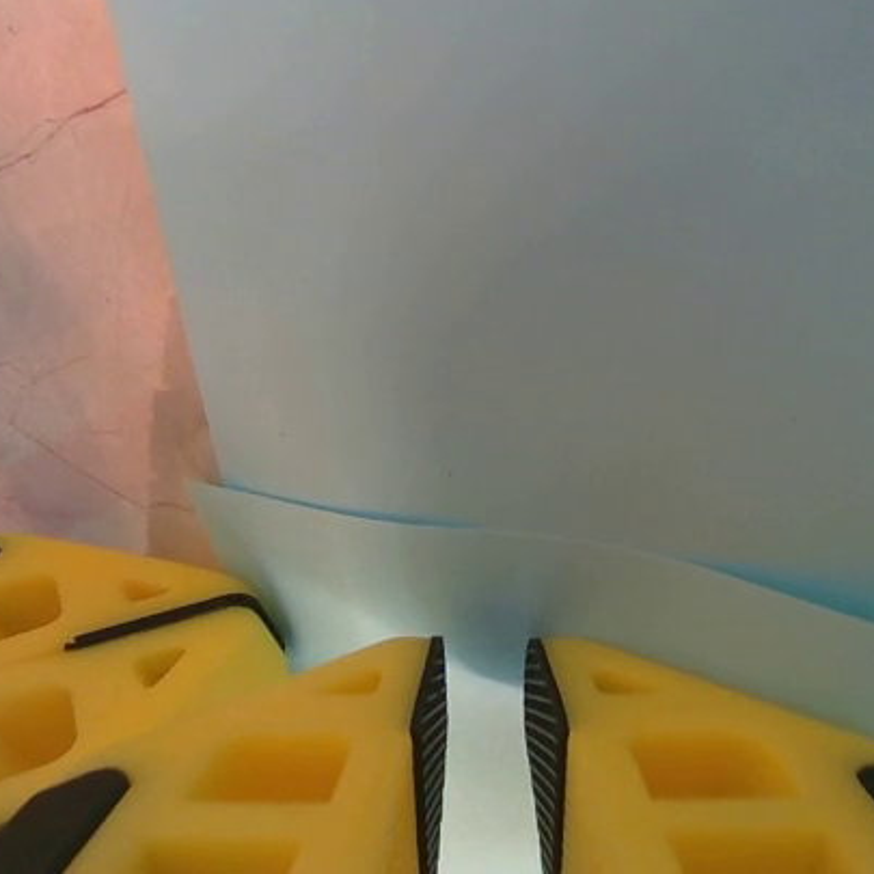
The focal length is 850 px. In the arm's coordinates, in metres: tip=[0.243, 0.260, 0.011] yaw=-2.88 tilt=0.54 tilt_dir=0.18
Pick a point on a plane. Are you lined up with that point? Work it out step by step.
Plane: at (659, 227)
Going straight down, the gripper lands at: (500, 664)
Offset right in the image ≈ 0.014 m
Offset up in the image ≈ 0.052 m
Image right, in the arm's axes = (cos(yaw), sin(yaw)) = (cos(-2.88), sin(-2.88)) = (-0.966, -0.259)
Image up, in the arm's axes = (-sin(yaw), cos(yaw)) = (0.259, -0.966)
Move = offset right × image right + offset up × image up = 0.014 × (-0.966, -0.259) + 0.052 × (0.259, -0.966) = (0.000, -0.054) m
Goal = tip + move = (0.243, 0.260) + (0.000, -0.054) = (0.243, 0.206) m
Length of the move = √(0.000² + (-0.054)²) = 0.054 m
Lined up (within 0.02 m)? 0.054 ≥ 0.02, so no
